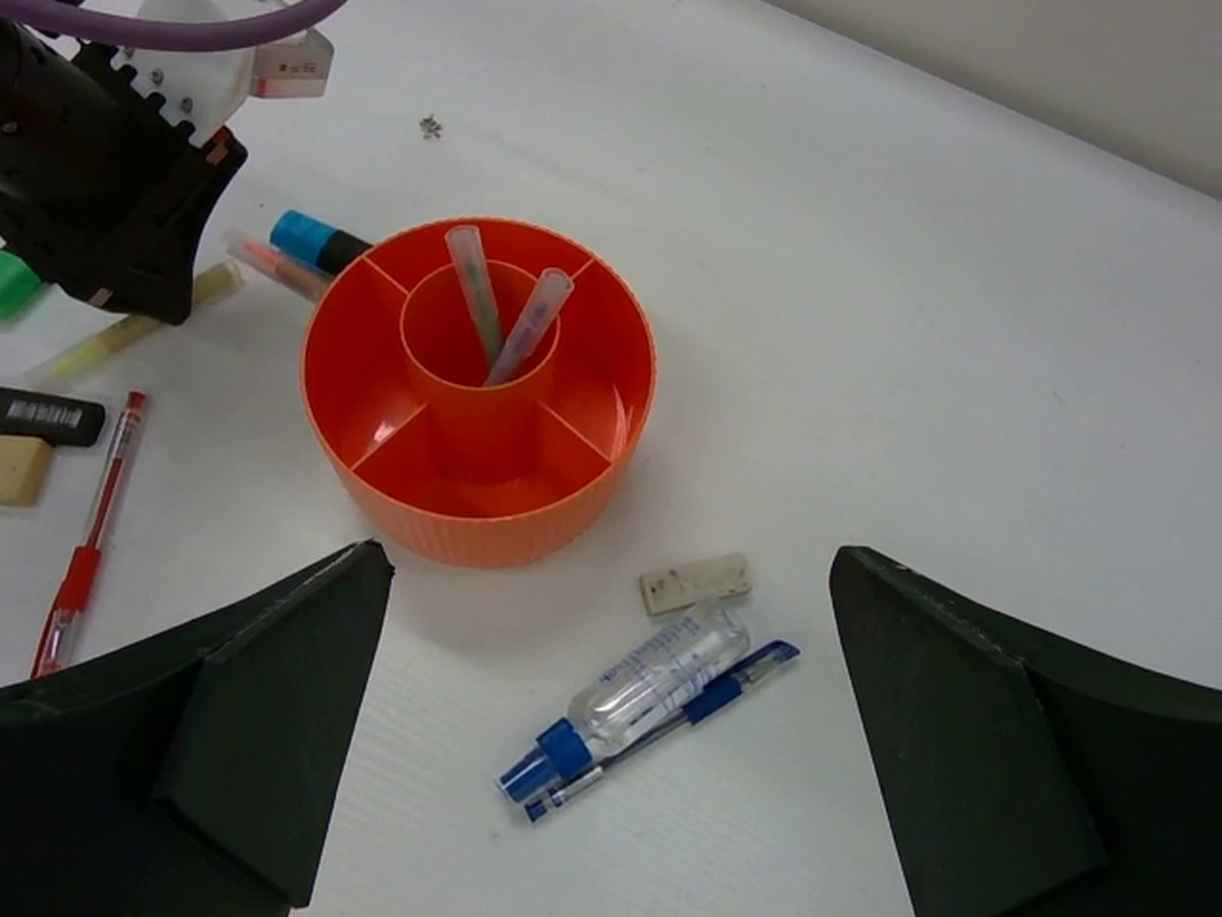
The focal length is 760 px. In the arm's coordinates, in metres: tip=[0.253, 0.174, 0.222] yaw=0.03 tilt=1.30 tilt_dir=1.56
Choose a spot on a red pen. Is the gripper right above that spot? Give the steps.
Red pen: pixel (65, 616)
Spot straight below the gripper: (553, 704)
Error right in the picture ≈ -0.220 m
Error up in the picture ≈ 0.033 m
Picture right, in the arm's axes = (cos(yaw), sin(yaw)) = (cos(0.03), sin(0.03)) = (1.000, 0.030)
Picture up, in the arm's axes = (-sin(yaw), cos(yaw)) = (-0.030, 1.000)
Move = error right * picture right + error up * picture up = -0.220 * (1.000, 0.030) + 0.033 * (-0.030, 1.000) = (-0.221, 0.026) m
Target = tip + move = (0.253, 0.174) + (-0.221, 0.026) = (0.032, 0.200) m
Distance to move = sqrt((-0.221)^2 + 0.026^2) = 0.223 m
Lined up (within 0.02 m)? 0.223 >= 0.02, so no
